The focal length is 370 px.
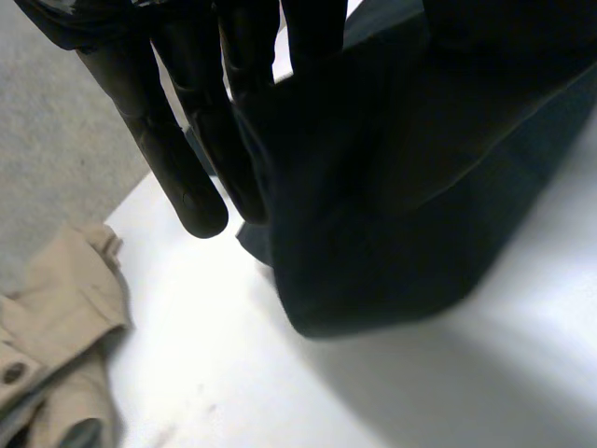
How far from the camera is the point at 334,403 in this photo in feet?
0.68

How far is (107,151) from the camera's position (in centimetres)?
70.2

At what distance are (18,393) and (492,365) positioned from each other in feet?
1.15

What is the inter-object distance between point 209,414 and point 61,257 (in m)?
0.29

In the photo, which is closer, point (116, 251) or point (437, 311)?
point (437, 311)

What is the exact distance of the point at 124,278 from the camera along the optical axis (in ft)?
1.56

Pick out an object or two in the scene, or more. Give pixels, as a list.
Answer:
- garment (391, 204)

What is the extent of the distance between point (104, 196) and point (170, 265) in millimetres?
396

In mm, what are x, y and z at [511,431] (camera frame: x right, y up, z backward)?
(94, -91, -161)

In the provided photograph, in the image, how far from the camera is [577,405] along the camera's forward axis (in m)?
0.16

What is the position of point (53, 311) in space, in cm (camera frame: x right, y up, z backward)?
(-24.0, -8.2, -35.4)

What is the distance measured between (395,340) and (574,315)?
0.09 m

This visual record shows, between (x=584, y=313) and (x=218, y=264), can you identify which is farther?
(x=218, y=264)

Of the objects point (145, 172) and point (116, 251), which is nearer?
point (116, 251)

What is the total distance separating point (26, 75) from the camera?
1.991ft

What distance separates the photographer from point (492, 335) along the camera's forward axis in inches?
7.38

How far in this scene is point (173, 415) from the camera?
0.27 metres

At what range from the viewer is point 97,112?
676 mm
